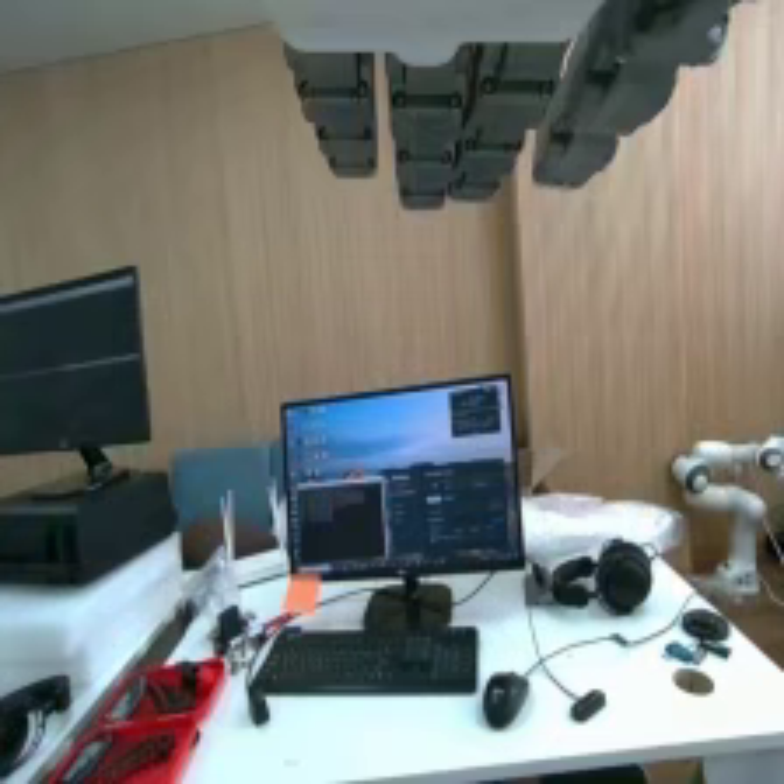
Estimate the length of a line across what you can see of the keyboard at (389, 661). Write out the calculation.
Physical size ≈ 42.4 cm
Opposite edges: (267, 664), (473, 660)
Size in the image = √((473 − 267)² + (664 − 660)²) = 206 px
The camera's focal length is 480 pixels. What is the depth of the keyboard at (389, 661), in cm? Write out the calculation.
Depth = focal length × physical size ÷ size in the image = 480 × 42.4 ÷ 206 = 98.8 cm
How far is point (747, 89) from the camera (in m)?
2.499
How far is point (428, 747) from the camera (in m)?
0.766
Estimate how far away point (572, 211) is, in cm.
248.0
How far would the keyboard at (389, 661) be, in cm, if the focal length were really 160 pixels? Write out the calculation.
Depth = focal length × physical size ÷ size in the image = 160 × 42.4 ÷ 206 = 32.9 cm
